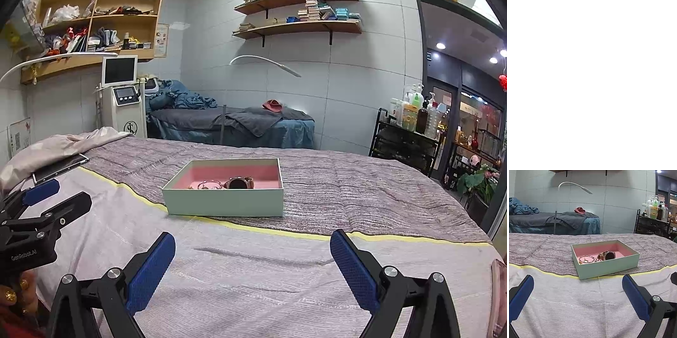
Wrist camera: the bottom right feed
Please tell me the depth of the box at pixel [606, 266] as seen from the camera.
0.304 metres
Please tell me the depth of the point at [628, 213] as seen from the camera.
1.428 metres
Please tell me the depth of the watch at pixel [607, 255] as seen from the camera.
0.372 metres
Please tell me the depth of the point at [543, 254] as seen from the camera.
0.396 metres
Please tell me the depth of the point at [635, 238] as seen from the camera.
0.604 metres
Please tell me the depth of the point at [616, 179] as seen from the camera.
1.277 metres
